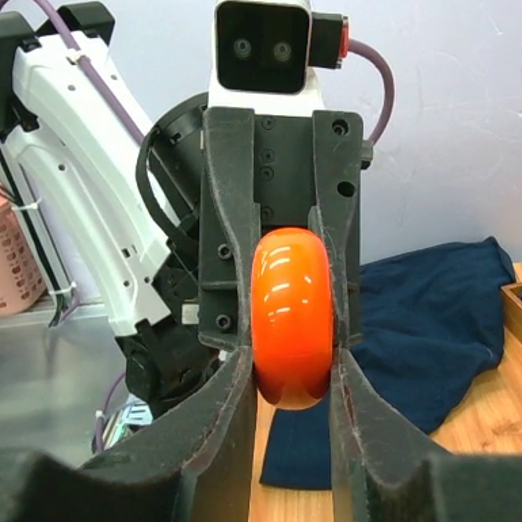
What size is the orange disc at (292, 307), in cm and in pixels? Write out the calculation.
Actual size ≈ 4.6 cm
Endpoints: (292, 228), (292, 408)
Size in pixels = 408 - 228 = 180 px
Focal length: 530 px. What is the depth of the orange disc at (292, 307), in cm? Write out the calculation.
Distance from the camera = focal length × actual size / size in pixels = 530 × 4.6 / 180 = 13.5 cm
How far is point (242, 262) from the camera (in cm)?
17.7
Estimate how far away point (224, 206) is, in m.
0.197
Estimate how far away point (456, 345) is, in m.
0.576
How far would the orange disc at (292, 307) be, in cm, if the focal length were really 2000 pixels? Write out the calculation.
Distance from the camera = focal length × actual size / size in pixels = 2000 × 4.6 / 180 = 51.1 cm
